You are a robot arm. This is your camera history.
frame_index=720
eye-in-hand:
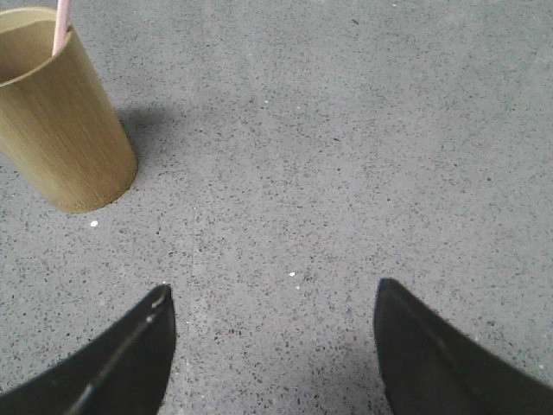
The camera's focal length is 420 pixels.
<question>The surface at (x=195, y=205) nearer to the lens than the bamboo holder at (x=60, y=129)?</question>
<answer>no</answer>
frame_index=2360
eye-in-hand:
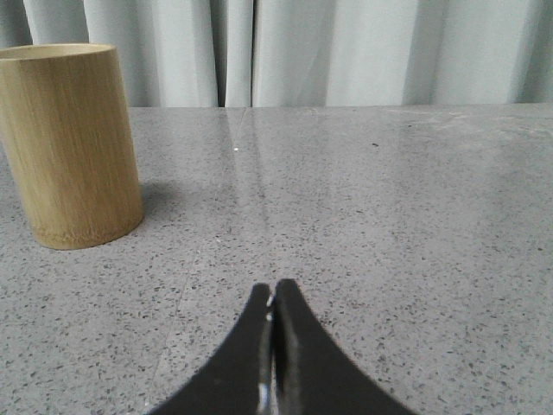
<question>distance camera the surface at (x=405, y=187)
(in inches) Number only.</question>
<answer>15.2</answer>
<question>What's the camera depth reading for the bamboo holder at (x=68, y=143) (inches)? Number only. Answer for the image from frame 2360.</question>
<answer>10.5</answer>
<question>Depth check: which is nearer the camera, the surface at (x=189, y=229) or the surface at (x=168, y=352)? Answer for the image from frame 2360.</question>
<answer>surface at (x=168, y=352)</answer>
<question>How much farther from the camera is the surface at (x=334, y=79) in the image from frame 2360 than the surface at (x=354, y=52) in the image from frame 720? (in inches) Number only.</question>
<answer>9.7</answer>
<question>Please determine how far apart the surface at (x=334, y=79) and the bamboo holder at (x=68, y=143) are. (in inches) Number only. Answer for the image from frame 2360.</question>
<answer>19.8</answer>
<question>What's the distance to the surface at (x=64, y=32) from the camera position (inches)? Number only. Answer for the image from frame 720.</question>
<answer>10.2</answer>
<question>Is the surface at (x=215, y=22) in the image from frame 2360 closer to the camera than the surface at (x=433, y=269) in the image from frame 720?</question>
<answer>no</answer>
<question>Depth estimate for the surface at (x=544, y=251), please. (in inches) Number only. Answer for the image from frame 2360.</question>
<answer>11.4</answer>
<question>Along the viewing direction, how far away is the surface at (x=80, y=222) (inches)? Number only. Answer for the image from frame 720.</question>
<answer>13.2</answer>
